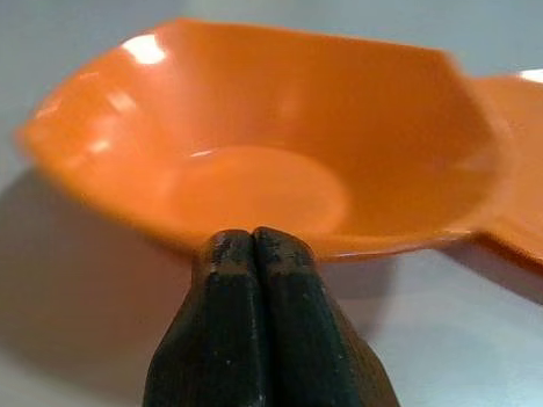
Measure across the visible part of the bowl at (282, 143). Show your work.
Real span ≈ 18.1 cm
Opposite edges: (30, 119), (507, 165)
Apparent span = √((507 − 30)² + (165 − 119)²) = 479 px
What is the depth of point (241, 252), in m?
0.086
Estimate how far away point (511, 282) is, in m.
0.192
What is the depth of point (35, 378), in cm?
15.3
